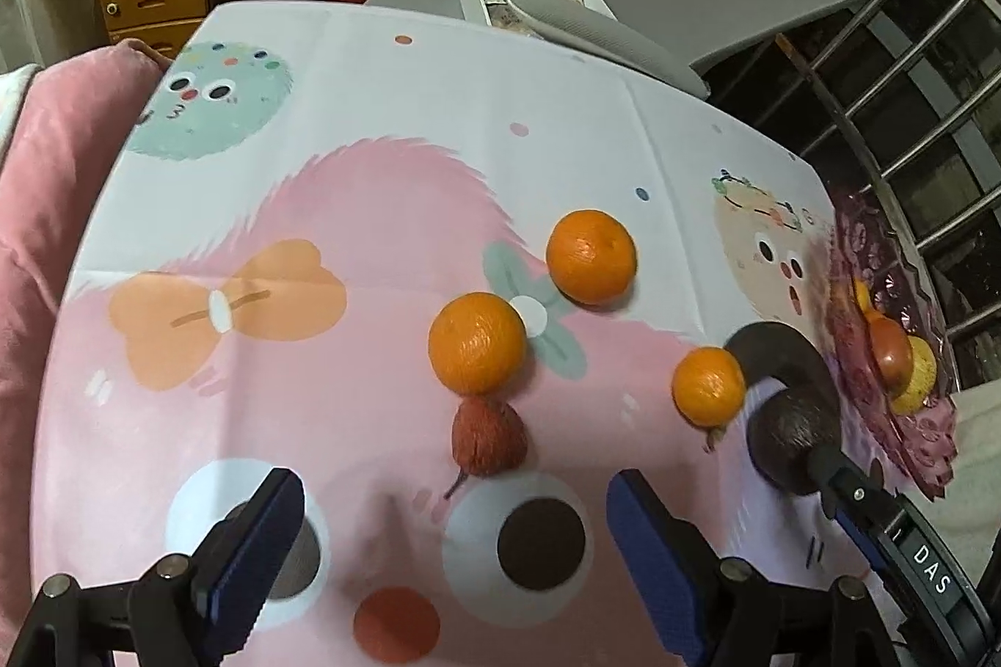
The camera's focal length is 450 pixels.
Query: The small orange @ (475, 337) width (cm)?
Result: 3.7
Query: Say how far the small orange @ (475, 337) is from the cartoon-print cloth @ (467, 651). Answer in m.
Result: 0.127
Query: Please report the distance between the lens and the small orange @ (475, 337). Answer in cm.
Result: 16.3
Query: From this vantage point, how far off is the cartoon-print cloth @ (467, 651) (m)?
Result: 0.155
